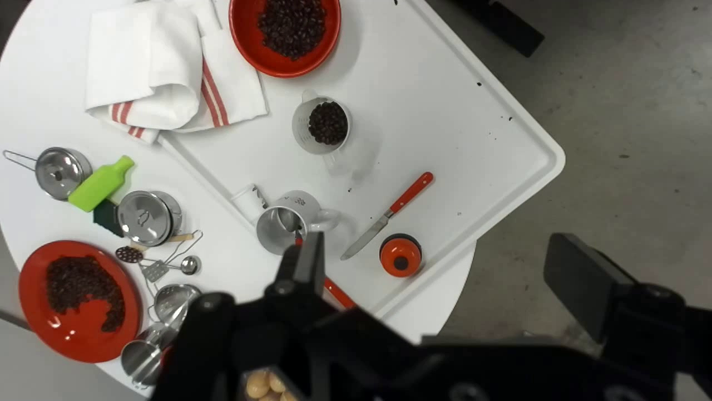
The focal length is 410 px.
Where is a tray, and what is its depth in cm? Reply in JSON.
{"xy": [445, 140], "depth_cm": 64.0}
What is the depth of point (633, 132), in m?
1.317
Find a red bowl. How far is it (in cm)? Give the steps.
Location: (327, 50)
Edge pixels: (233, 39), (337, 39)
Size in the image = 337 - 233 = 104 px
Real size: about 15.7 cm
Depth = focal length * real size / size in the image = 410 * 15.7 / 104 = 61.9 cm
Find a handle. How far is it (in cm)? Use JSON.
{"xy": [338, 292], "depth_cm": 72.3}
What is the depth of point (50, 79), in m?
0.711
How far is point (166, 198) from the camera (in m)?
0.717
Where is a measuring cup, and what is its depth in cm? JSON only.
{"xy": [303, 131], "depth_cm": 62.4}
